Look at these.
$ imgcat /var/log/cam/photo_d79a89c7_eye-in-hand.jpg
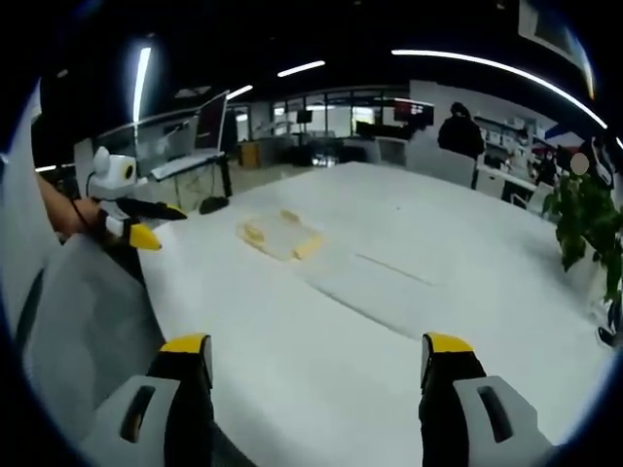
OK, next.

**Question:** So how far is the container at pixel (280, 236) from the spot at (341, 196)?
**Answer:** 0.30 metres

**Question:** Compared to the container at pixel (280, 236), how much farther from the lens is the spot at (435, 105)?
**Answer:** 3.25 metres

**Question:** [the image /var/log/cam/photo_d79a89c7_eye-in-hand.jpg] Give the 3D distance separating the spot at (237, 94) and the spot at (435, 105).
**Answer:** 5.30 metres

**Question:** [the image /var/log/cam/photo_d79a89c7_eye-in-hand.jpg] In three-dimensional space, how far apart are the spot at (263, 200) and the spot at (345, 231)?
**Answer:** 0.30 metres

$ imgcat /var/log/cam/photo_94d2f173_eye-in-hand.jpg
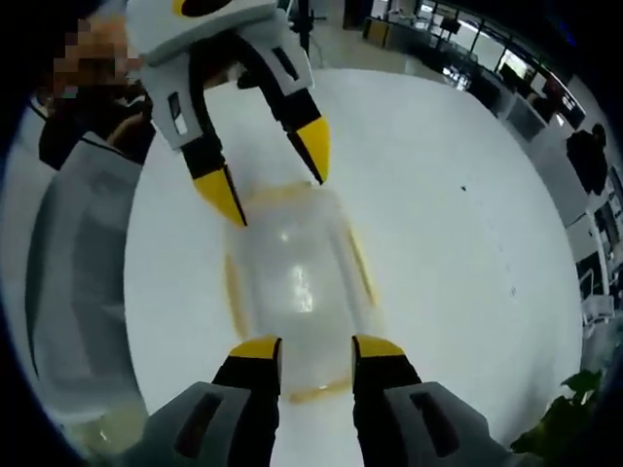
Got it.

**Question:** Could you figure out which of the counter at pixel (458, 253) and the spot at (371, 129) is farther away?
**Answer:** the spot at (371, 129)

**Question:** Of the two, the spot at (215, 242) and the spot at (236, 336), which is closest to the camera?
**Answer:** the spot at (236, 336)

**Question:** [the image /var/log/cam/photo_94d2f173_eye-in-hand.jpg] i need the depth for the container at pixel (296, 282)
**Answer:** 0.23 metres

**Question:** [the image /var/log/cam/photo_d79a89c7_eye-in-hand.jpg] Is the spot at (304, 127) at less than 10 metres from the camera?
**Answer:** yes

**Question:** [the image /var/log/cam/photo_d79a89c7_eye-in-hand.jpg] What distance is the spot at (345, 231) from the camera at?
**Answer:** 0.43 metres

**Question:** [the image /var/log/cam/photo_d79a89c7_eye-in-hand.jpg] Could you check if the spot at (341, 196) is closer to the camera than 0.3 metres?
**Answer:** no

